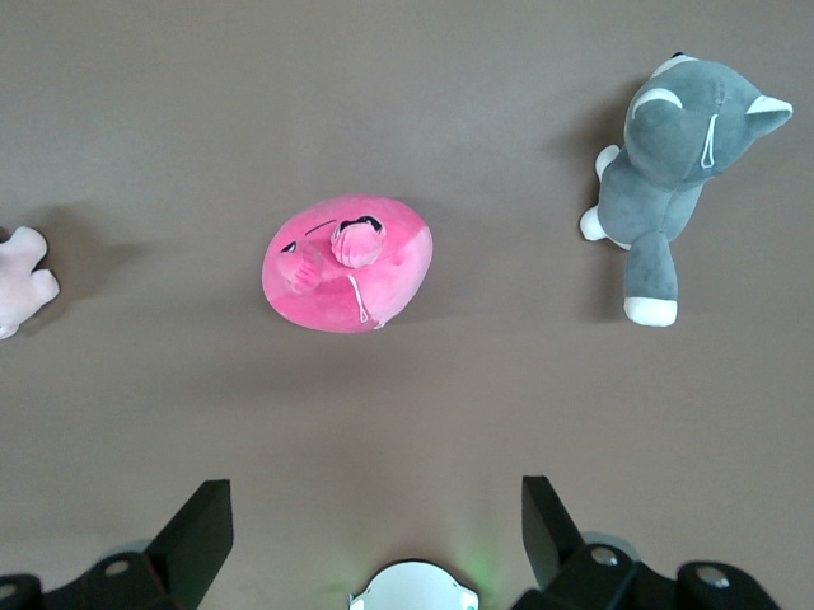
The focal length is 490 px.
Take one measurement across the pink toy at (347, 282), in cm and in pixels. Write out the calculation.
Real size ≈ 14.4 cm
Opposite edges: (347, 196), (347, 332)
Size in pixels = 332 - 196 = 136 px
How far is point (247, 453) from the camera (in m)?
0.682
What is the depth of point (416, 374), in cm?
65.4
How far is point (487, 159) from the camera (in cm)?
59.2
